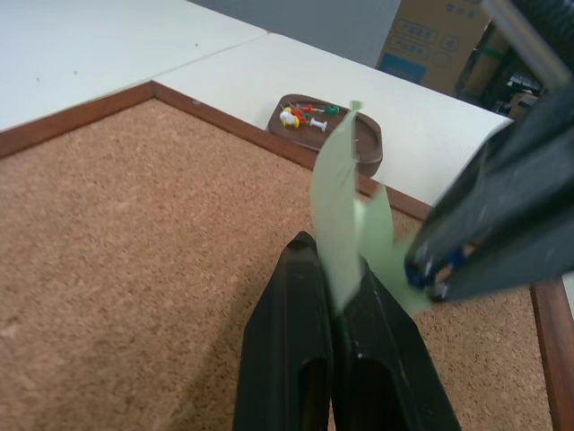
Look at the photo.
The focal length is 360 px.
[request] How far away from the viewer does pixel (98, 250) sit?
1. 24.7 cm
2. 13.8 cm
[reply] 2.
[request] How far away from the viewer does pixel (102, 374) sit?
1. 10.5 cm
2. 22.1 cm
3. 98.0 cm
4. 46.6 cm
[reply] 1.
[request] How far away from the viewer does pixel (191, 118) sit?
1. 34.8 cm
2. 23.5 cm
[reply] 2.
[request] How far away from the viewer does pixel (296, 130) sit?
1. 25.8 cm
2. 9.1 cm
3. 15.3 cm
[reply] 1.
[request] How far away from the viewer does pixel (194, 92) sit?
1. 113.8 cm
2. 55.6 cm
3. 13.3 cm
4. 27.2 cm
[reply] 4.
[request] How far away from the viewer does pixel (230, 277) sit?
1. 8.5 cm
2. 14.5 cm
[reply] 2.
